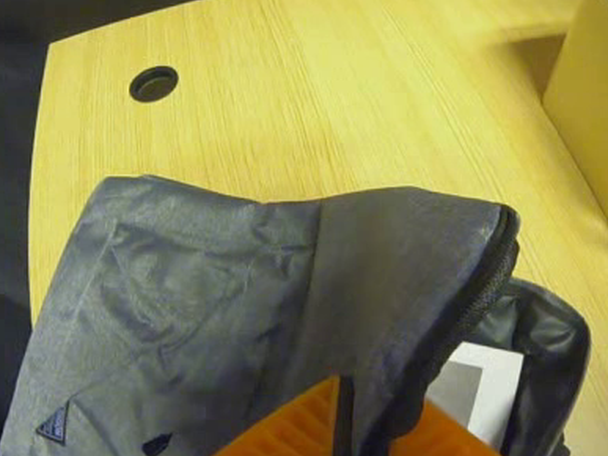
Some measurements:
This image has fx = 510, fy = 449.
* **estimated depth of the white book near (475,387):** 33.0 cm
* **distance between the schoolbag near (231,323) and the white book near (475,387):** 18.6 cm
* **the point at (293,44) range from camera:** 52.2 cm
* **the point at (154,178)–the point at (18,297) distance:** 71.8 cm
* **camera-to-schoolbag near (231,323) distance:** 36.7 cm
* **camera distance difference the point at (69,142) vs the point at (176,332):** 12.8 cm
